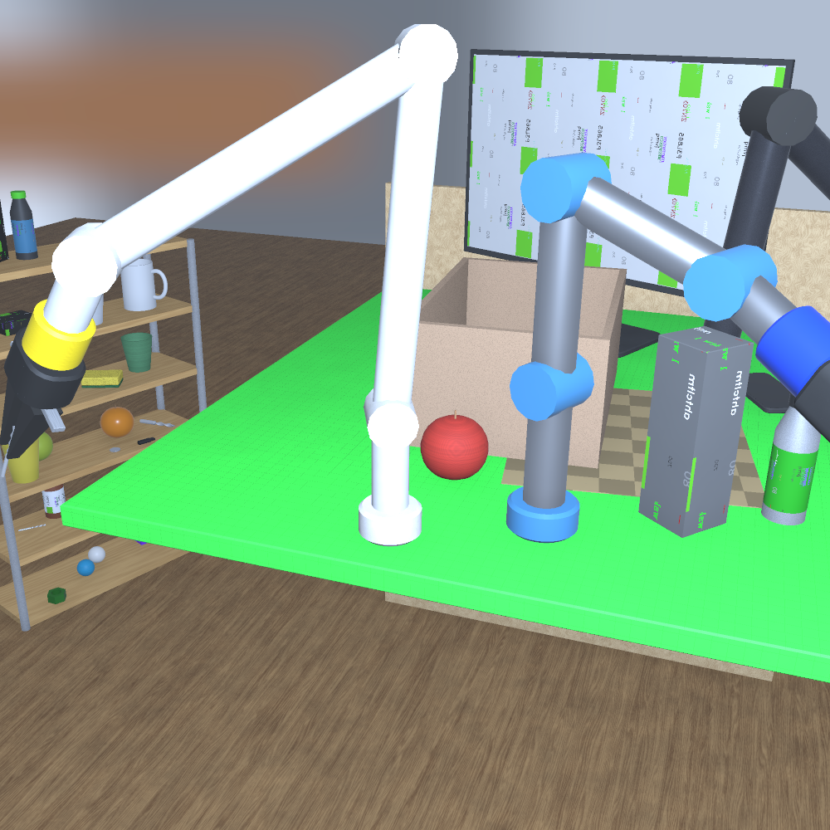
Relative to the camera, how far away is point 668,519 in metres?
1.051

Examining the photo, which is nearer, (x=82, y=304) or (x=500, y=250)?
(x=82, y=304)

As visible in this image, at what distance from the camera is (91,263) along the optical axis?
0.786 meters

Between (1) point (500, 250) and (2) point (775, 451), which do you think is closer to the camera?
(2) point (775, 451)

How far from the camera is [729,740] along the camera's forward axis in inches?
74.78

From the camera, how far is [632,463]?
1216 mm

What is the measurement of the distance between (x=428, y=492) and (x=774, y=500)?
394 millimetres

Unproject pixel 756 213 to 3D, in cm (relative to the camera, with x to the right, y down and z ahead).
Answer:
(37.8, -22.3, 104.9)

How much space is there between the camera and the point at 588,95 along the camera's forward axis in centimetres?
158.9

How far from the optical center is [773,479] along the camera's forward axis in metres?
1.062

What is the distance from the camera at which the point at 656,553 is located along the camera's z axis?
1.011m

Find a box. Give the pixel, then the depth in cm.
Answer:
(694,428), 99.2 cm

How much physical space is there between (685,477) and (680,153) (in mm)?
700

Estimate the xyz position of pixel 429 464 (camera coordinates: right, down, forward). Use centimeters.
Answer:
(1.8, 6.0, 114.5)

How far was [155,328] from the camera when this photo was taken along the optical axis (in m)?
2.495

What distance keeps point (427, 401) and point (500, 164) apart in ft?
2.302

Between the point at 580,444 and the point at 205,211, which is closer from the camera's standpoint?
the point at 205,211

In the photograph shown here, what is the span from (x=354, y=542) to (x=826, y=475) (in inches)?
24.04
